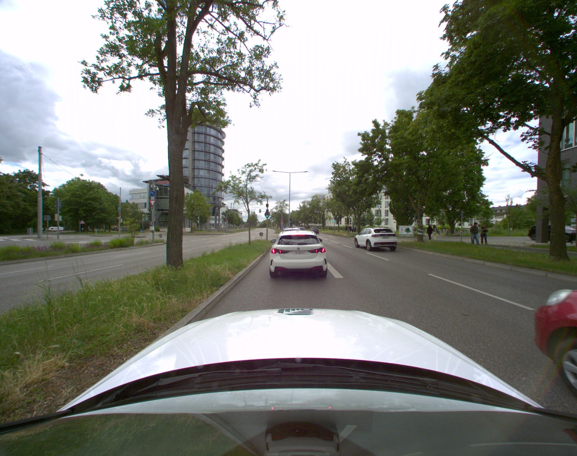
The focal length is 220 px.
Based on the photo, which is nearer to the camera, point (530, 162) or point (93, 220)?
point (530, 162)

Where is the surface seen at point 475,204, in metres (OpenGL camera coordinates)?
(23.66, 2.77, -27.86)

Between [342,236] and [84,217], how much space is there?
186 feet

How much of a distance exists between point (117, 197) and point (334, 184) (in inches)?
2190

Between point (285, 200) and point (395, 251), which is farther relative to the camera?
point (285, 200)

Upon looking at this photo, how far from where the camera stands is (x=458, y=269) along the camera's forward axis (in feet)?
25.0

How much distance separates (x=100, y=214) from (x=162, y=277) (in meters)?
57.5

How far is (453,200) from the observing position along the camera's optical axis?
2915 cm

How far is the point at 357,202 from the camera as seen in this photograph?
102 feet

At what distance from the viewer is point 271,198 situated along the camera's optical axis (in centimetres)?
1604

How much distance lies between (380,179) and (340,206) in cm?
1929

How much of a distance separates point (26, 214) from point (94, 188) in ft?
78.1

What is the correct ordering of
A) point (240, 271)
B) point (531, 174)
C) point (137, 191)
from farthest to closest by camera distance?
point (137, 191)
point (531, 174)
point (240, 271)

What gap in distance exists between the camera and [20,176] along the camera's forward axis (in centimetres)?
5627

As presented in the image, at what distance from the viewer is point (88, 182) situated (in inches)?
1901

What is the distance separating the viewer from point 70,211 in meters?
46.4

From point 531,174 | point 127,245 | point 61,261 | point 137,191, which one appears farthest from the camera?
point 137,191

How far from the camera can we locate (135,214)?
50207 mm

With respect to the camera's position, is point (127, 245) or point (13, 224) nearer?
point (127, 245)

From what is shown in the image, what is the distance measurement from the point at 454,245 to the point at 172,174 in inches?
645

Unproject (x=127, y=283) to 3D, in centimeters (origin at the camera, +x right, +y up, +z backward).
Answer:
(-363, -124, -474)

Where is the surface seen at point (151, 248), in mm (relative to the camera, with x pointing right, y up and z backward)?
(-12044, -1833, -18439)

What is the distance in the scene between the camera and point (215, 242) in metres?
25.8
